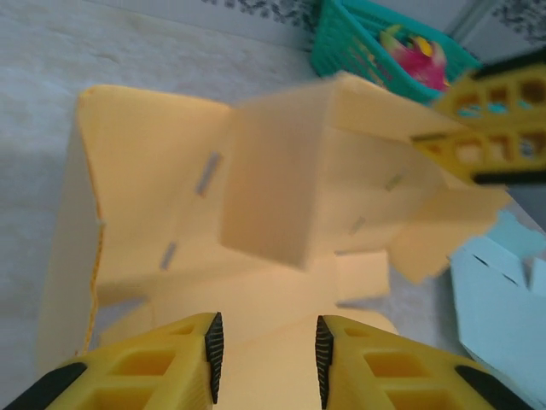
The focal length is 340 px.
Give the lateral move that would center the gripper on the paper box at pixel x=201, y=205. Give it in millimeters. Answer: left 26 millimeters
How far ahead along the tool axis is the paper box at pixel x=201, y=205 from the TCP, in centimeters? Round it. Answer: 5 centimeters
